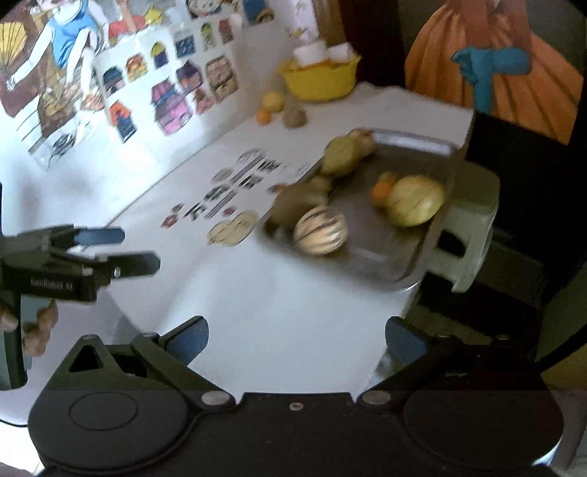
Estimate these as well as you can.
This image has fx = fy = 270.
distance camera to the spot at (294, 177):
42 centimetres
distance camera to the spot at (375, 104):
55 centimetres
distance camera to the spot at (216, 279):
31 centimetres
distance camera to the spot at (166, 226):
40 centimetres
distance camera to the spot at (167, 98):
43 centimetres
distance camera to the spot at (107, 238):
24 centimetres
